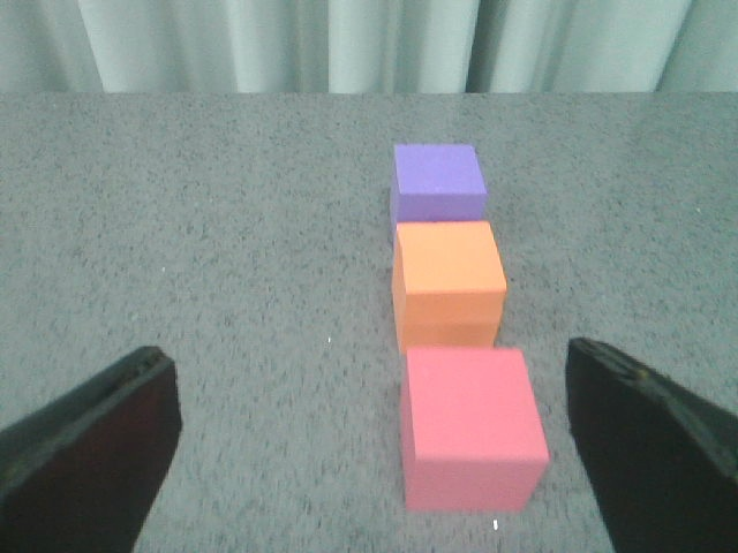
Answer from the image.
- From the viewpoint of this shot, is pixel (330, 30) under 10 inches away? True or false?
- false
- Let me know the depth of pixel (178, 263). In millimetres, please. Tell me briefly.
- Seen from the camera, pixel (178, 263) lies at a depth of 416 millimetres.
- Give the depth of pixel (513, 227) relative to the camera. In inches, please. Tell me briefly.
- The distance from the camera to pixel (513, 227) is 17.9 inches.
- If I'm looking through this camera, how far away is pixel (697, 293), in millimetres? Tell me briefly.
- Seen from the camera, pixel (697, 293) lies at a depth of 408 millimetres.
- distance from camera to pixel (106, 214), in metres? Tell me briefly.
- Pixel (106, 214) sits 0.451 metres from the camera.
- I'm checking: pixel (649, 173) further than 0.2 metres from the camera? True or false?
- true
